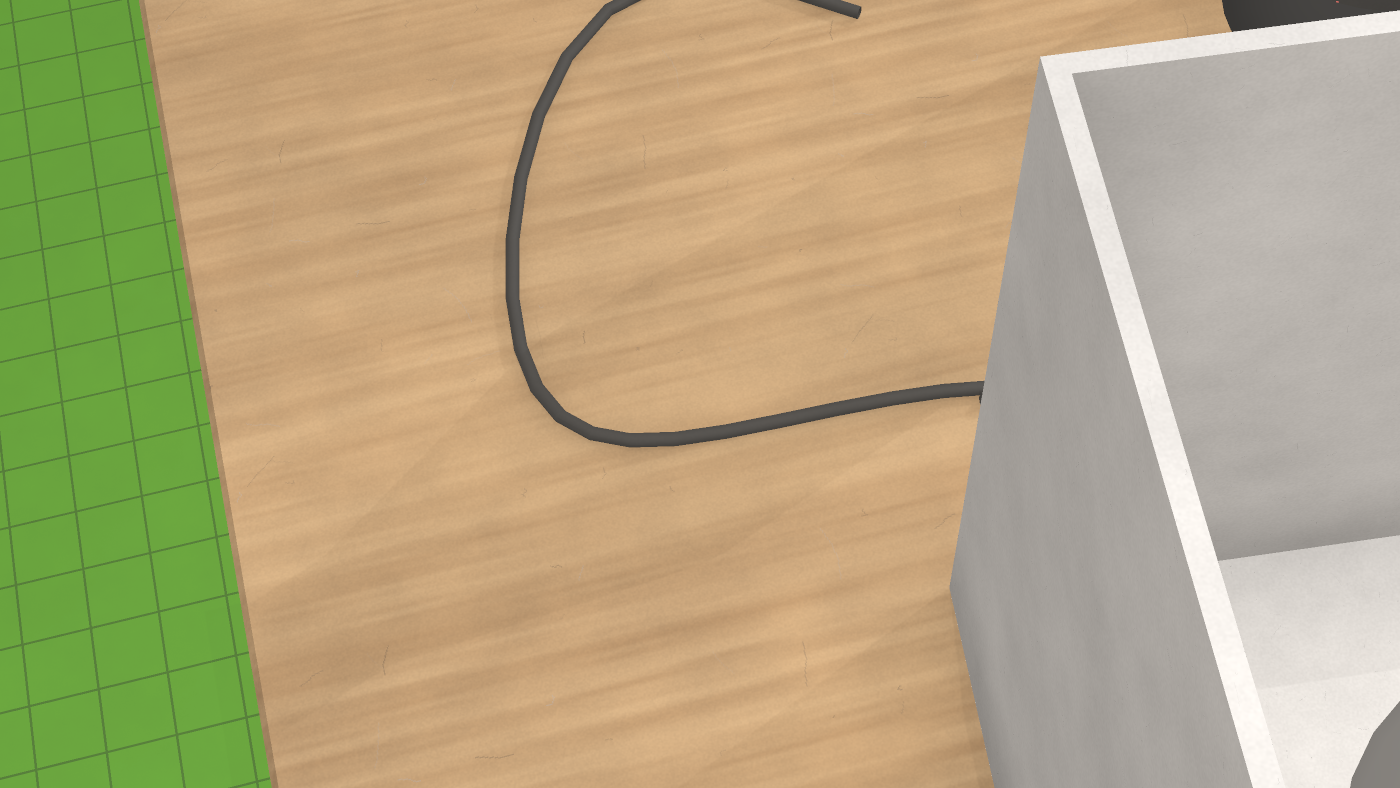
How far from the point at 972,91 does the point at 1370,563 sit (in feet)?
0.625

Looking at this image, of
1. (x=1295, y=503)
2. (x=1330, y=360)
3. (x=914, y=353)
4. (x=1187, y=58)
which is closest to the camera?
(x=1187, y=58)

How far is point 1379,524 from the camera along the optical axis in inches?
22.62

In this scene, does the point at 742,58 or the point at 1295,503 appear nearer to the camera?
the point at 1295,503

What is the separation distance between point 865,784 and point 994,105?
225 millimetres

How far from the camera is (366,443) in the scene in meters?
0.608

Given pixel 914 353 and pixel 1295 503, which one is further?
pixel 914 353

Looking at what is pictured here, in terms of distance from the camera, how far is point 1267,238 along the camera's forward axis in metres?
0.446

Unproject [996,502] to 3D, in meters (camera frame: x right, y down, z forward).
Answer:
(0.068, 0.025, 0.495)

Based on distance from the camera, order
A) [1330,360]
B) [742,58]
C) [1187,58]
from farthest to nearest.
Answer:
[742,58]
[1330,360]
[1187,58]

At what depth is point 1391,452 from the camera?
0.539 metres

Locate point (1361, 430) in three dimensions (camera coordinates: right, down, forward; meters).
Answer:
(0.161, 0.009, 0.526)

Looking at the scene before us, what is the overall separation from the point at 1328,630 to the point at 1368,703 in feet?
0.072

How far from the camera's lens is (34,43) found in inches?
61.87

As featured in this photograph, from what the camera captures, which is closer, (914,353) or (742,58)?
(914,353)

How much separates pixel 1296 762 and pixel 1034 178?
8.39 inches

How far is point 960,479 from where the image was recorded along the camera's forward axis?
1.961 ft

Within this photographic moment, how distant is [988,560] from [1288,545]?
108 mm

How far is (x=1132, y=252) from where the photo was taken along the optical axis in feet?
1.455

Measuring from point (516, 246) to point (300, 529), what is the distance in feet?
0.351

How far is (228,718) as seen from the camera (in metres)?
1.296

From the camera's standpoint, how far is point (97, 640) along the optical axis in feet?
4.345

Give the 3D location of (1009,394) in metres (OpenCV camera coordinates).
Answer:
(0.066, 0.000, 0.463)
